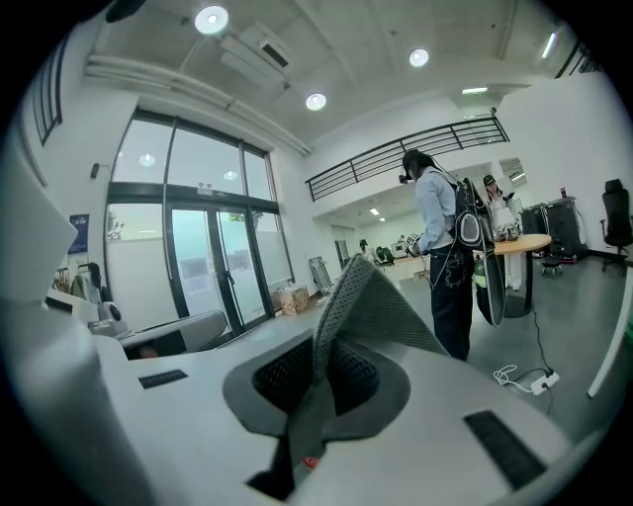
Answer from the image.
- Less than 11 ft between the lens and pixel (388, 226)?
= no
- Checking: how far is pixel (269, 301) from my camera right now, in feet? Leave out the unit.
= 10.1
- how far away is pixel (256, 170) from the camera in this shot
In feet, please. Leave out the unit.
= 11.6
